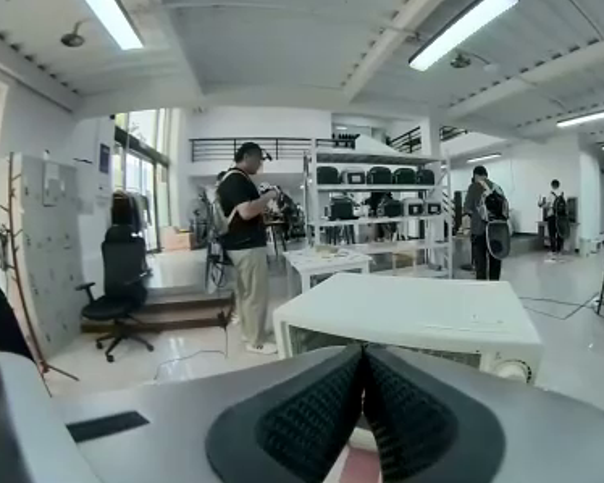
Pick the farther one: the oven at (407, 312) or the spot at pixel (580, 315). the spot at pixel (580, 315)
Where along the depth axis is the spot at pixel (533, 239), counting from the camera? 370.7 cm
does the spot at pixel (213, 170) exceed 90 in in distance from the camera yes
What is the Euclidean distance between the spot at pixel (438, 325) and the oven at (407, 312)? 6.4 cm
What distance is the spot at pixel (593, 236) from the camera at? 280.2 cm
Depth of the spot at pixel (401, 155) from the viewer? 281.3 cm
